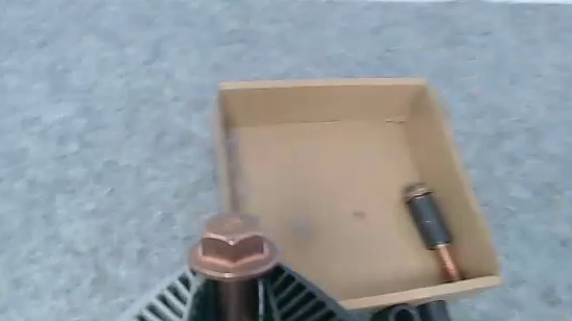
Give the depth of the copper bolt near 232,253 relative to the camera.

10.9 centimetres

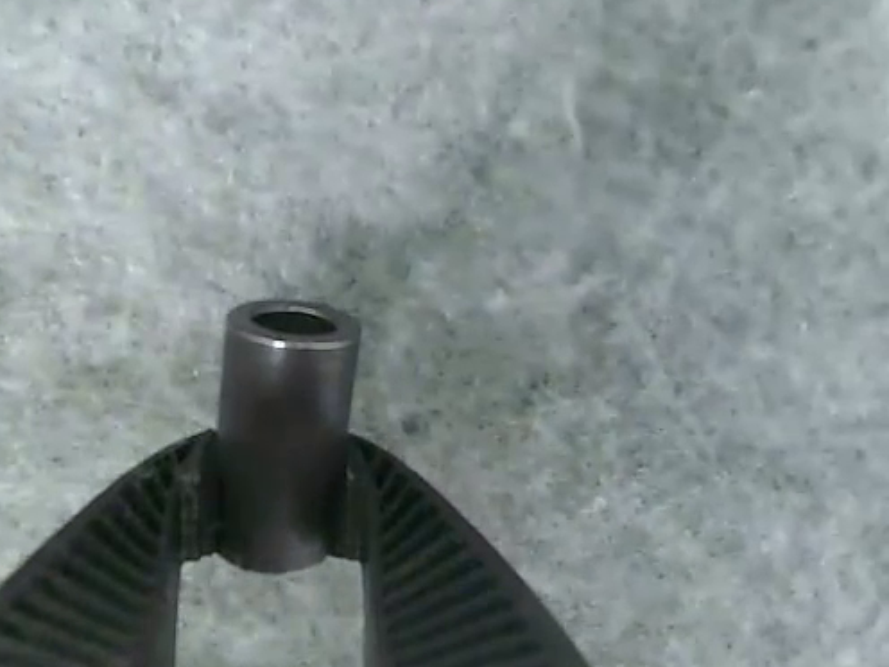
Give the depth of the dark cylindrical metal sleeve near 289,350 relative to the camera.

10.9 centimetres

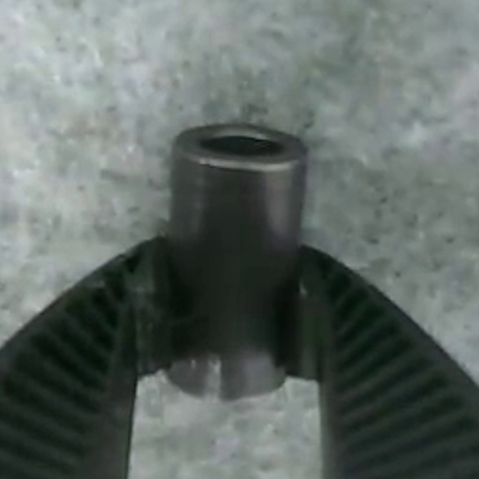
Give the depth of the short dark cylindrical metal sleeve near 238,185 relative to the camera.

11.1 centimetres

